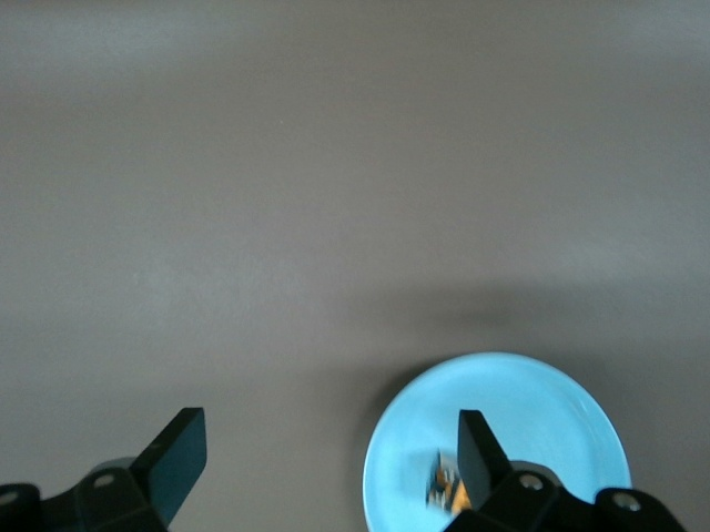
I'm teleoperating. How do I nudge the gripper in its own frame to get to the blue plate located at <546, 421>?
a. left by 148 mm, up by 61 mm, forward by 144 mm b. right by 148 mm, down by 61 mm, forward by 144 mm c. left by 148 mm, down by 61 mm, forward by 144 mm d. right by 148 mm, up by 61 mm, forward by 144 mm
b
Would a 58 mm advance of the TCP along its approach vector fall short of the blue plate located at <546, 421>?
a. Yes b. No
a
